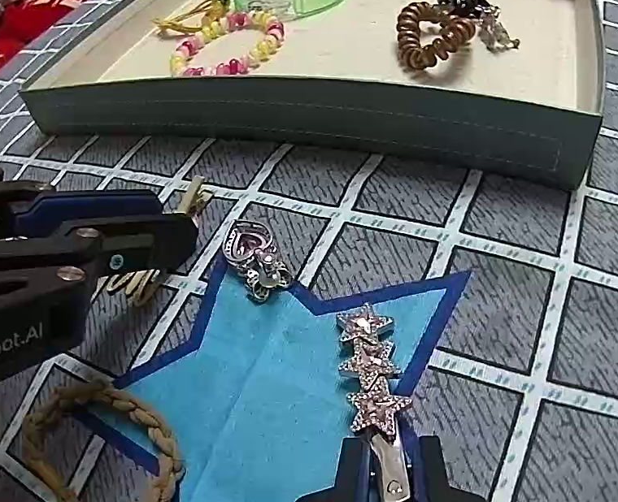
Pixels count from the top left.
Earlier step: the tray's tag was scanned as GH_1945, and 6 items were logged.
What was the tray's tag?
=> The tray's tag was GH_1945.
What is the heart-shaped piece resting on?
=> The blue star-shaped mat.
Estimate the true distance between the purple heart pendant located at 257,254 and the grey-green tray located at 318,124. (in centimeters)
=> 6.0 cm.
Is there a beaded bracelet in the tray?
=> Yes, a beaded one.
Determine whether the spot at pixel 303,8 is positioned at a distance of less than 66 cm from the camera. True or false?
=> True.
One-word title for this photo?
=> Jewelry
